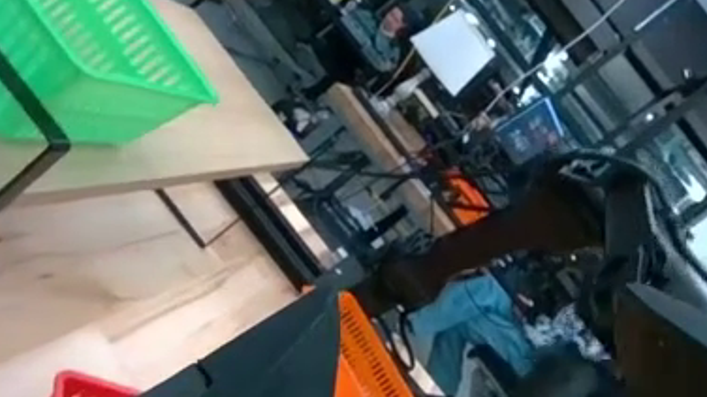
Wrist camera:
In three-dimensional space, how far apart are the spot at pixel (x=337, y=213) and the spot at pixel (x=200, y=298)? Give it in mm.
2967 mm
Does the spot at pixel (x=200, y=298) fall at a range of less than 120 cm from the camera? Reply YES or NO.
YES
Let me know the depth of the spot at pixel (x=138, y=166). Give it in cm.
35.8 cm
